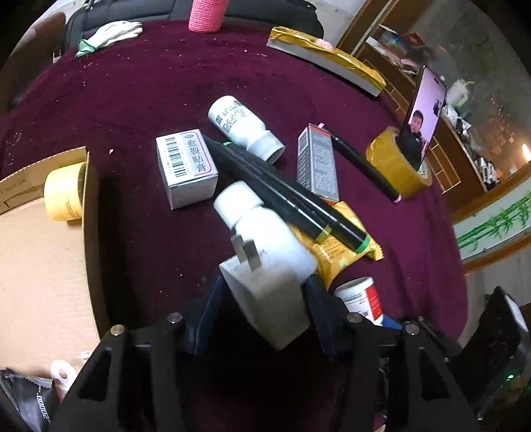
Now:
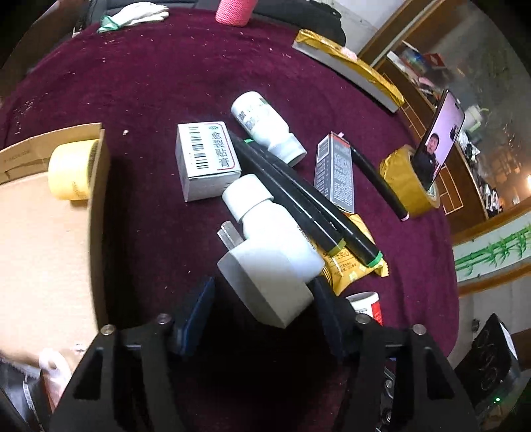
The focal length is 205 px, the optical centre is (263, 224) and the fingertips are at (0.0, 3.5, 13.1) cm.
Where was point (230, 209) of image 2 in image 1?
[222, 217]
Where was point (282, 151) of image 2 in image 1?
[259, 149]
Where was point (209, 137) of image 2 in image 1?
[186, 146]
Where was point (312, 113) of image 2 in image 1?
[292, 108]
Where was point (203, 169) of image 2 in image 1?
[181, 177]
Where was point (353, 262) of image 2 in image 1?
[341, 248]
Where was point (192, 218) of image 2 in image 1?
[179, 224]
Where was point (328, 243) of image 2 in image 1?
[313, 230]
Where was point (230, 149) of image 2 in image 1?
[206, 154]
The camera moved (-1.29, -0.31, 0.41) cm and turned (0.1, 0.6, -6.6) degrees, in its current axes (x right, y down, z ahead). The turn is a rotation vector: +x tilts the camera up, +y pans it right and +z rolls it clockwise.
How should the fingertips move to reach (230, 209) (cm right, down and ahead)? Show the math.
In image 1: (222, 217)
Lens distortion: small
Without the rotation = (222, 217) rotated by (-0.1, -0.6, 6.6) degrees = (221, 213)
Disparity in x = 221 − 230 = -9 px, too small to triangulate
Depth by eye ≈ 13.4 cm
Right of the camera = (x − centre x) × depth / focal length = (230 − 263) × 13.4 / 205 = -2.2 cm
Down from the camera = (y − centre y) × depth / focal length = (209 − 224) × 13.4 / 205 = -1.0 cm
From the fingertips = (right, down, depth) − fingertips = (-2.2, -1.0, 13.4) − (0.0, 3.5, 13.1) = (-2.2, -4.5, 0.3) cm
Would closing now pinch that exact spot? no
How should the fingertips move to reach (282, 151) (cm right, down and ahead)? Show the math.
In image 1: (259, 149)
Lens distortion: small
Without the rotation = (259, 149) rotated by (-0.1, -0.6, 6.6) degrees = (265, 149)
Disparity in x = 265 − 282 = -17 px
Pixels from centre = 265 − 263 = 2 px
Depth = (focal length × move right − pixels from centre × move ahead) / disparity = (205 × (-1.29) − 2 × 0.41) / (-17) = (-264.45 − 0.82) / (-17) = -265.27 / (-17) = 15.6 cm
Right of the camera ≈ 1.5 cm
Down from the camera ≈ -5.8 cm
From the fingertips = (right, down, depth) − fingertips = (1.5, -5.8, 15.6) − (0.0, 3.5, 13.1) = (1.5, -9.3, 2.5) cm
Would closing now pinch that exact spot? no
